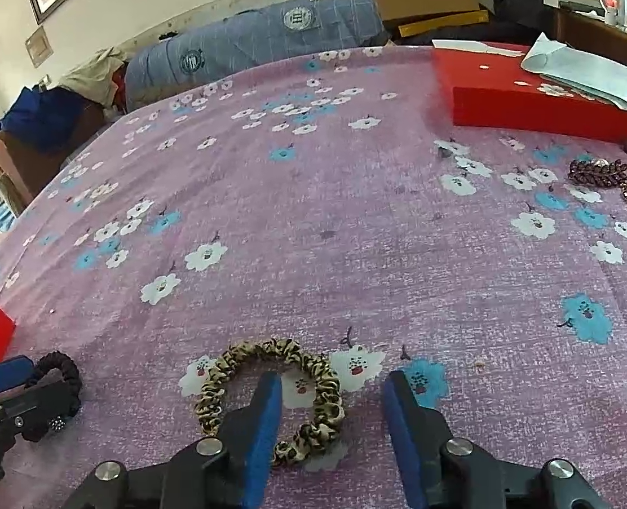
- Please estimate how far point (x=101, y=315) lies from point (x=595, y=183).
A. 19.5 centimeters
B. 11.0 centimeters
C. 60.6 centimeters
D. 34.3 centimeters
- D.
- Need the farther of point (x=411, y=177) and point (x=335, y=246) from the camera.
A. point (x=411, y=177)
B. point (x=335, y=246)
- A.
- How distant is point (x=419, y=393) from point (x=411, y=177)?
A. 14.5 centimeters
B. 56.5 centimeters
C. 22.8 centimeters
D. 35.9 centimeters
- A.
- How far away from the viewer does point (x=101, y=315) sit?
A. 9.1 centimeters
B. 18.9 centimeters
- B.
